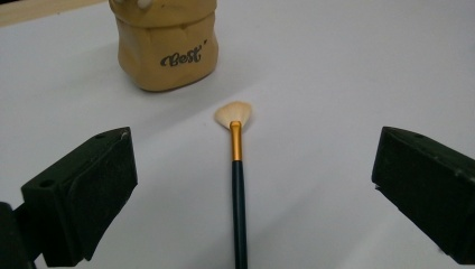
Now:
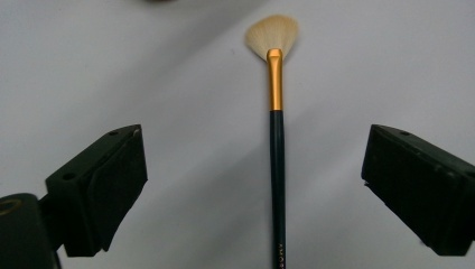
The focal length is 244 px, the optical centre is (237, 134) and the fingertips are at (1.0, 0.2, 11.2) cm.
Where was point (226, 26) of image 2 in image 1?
[201, 108]
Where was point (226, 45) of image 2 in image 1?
[200, 120]
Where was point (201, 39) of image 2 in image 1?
[180, 115]
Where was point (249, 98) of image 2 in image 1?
[215, 153]
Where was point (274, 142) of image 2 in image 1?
[236, 181]
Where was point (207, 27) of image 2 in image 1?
[186, 108]
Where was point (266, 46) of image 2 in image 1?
[229, 119]
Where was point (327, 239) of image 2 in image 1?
out of view
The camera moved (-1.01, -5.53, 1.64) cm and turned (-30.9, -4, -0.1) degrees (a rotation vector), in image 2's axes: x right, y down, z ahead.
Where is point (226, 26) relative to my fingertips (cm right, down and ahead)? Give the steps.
Match in image 1: (201, 108)
Lens distortion: small
Corrected for the turn = (201, 108) rotated by (30.9, 4, 0.1) degrees = (212, -49)
Shift in y = -49 − 26 = -75 px
Pixels from centre = -49 − 134 = -183 px
Depth = (focal length × move down − pixels from centre × move ahead) ÷ shift = (244 × (-5.53) − (-183) × 1.64) ÷ (-75) = (-1349.32 − (-300.12)) ÷ (-75) = -1049.2 ÷ (-75) = 14.0 cm
Right of the camera = (x − centre x) × depth ÷ focal length = (226 − 237) × 14.0 ÷ 244 = -0.6 cm
Down from the camera = (y − centre y) × depth ÷ focal length = (26 − 134) × 14.0 ÷ 244 = -6.2 cm
From the fingertips = (right, down, depth) − fingertips = (-0.6, -6.2, 14.0) − (1.0, 0.2, 11.2) = (-1.6, -6.4, 2.8) cm
Between the fingers? no
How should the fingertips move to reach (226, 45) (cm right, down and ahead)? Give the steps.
Match in image 1: (200, 120)
Lens distortion: small
Corrected for the turn = (200, 120) rotated by (30.9, 4, 0.1) degrees = (212, -31)
Shift in y = -31 − 45 = -76 px
Pixels from centre = -31 − 134 = -165 px
Depth = (focal length × move down − pixels from centre × move ahead) ÷ shift = (244 × (-5.53) − (-165) × 1.64) ÷ (-76) = (-1349.32 − (-270.6)) ÷ (-76) = -1078.72 ÷ (-76) = 14.2 cm
Right of the camera = (x − centre x) × depth ÷ focal length = (226 − 237) × 14.2 ÷ 244 = -0.6 cm
Down from the camera = (y − centre y) × depth ÷ focal length = (45 − 134) × 14.2 ÷ 244 = -5.2 cm
From the fingertips = (right, down, depth) − fingertips = (-0.6, -5.2, 14.2) − (1.0, 0.2, 11.2) = (-1.6, -5.4, 3.0) cm
Between the fingers? no
